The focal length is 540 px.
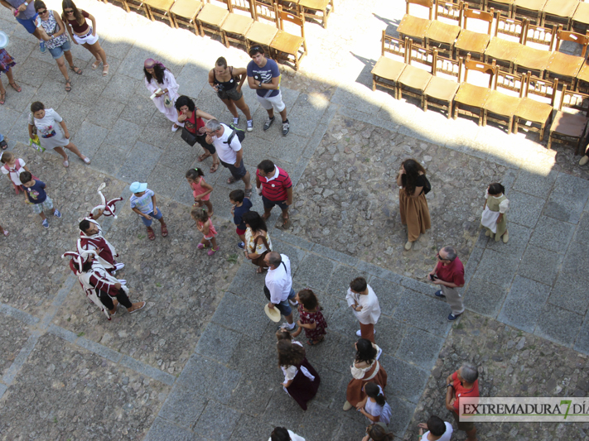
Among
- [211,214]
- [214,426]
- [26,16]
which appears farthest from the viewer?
[26,16]

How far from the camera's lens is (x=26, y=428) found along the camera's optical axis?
6.79m

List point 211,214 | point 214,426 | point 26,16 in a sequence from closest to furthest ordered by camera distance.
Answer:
1. point 214,426
2. point 211,214
3. point 26,16

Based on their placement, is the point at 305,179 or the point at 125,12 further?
the point at 125,12

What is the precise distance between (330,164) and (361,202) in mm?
843

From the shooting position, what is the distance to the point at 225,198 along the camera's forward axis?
8.17 m

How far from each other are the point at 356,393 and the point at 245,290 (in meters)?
2.16

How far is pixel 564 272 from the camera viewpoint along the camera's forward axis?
704cm

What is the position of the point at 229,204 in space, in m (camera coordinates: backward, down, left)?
(-8.08, -0.23, 0.97)

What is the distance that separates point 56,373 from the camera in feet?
23.3

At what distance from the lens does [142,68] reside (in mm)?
9646

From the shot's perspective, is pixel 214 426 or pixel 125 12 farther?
pixel 125 12

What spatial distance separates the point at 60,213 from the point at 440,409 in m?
6.13

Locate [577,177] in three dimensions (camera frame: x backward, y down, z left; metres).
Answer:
(-7.75, -0.61, -4.04)

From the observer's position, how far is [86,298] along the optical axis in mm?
7621

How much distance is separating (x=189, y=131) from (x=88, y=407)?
393cm

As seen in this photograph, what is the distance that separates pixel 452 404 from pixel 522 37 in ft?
20.7

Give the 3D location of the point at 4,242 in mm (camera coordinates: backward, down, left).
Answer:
(-8204, 341, 4412)

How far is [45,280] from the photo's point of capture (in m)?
7.80

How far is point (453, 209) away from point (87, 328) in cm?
535

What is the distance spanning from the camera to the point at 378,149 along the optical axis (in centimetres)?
836

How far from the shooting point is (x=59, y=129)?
26.9ft
